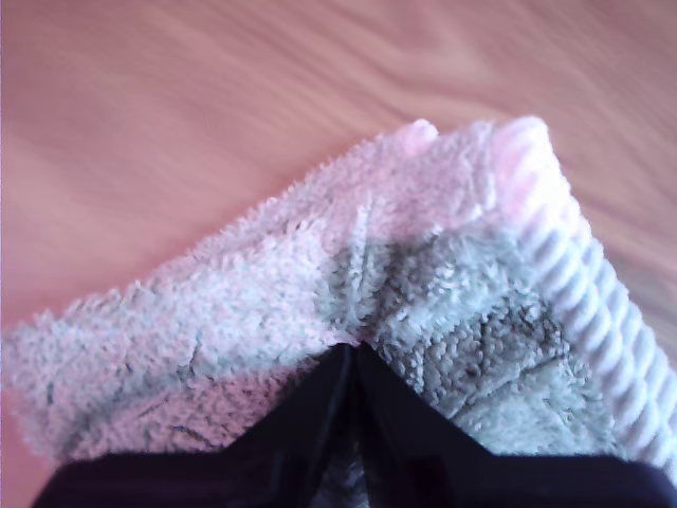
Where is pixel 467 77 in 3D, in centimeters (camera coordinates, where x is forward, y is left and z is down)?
(13.6, -3.4, -5.0)

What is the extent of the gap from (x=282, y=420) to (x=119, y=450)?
0.054m

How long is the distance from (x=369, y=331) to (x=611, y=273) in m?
0.065

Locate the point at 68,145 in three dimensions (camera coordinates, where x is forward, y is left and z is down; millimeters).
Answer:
(125, 72, -29)

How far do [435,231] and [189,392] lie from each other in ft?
0.239

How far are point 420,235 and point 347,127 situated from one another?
0.123ft

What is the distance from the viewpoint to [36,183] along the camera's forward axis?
0.124 meters

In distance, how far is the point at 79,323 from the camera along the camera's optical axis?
0.118 metres

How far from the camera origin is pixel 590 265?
0.404ft

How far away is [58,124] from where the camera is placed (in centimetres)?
12.6

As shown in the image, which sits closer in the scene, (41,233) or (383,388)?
(383,388)

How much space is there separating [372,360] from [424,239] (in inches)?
1.27

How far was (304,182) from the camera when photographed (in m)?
0.128

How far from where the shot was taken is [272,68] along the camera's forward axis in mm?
132

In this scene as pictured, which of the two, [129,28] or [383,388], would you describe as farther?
[129,28]

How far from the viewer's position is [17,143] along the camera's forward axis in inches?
4.90

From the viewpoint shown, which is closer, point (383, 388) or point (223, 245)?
point (383, 388)

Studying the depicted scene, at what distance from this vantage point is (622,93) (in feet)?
0.453

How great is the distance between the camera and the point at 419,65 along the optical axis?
13.5cm

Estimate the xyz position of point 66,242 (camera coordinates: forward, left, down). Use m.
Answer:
(0.123, 0.071, -0.004)

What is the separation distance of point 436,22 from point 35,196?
0.118m
